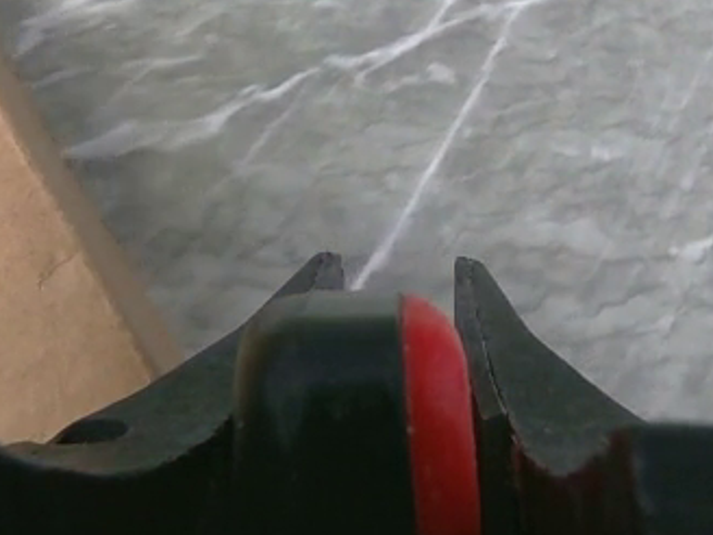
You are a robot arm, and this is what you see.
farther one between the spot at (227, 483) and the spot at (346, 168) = spot at (346, 168)
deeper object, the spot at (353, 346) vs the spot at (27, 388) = spot at (27, 388)
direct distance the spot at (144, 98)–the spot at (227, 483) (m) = 0.164
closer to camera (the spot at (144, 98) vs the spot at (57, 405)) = spot at (57, 405)
